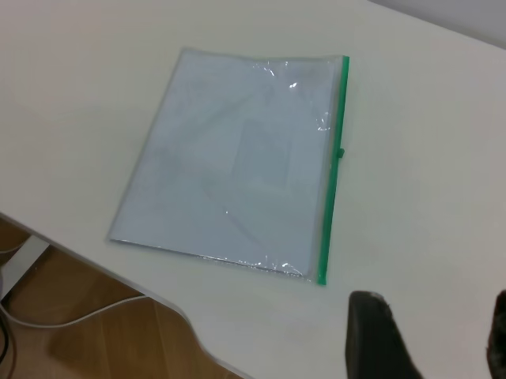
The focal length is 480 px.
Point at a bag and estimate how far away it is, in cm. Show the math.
Location: (238, 166)
Endpoints: (148, 131), (337, 171)
Size in pixels = sqrt((337 - 148)**2 + (171 - 131)**2) = 193 px
Actual size ~ 23.8 cm
Depth = focal length * actual size / size in pixels = 480 * 23.8 / 193 = 59.2 cm
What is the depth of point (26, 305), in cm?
133.1
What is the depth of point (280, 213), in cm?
54.2
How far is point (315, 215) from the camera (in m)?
0.54
